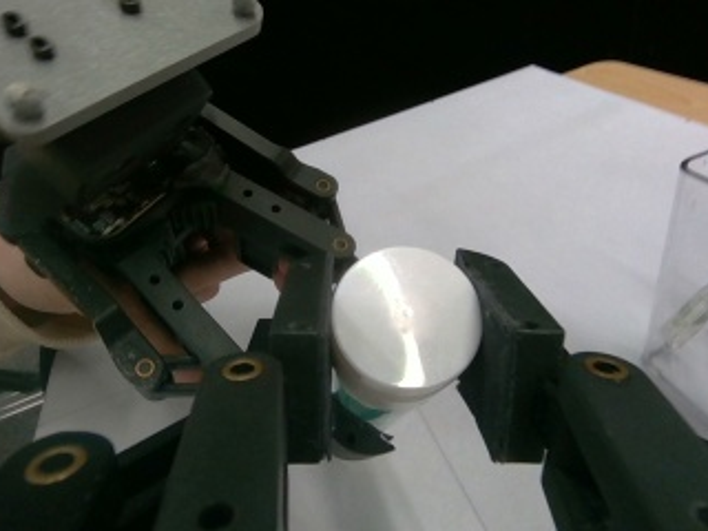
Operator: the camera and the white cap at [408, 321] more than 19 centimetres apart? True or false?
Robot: false
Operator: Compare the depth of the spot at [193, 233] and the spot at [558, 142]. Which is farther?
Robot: the spot at [558, 142]
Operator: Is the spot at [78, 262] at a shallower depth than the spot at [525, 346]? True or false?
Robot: false
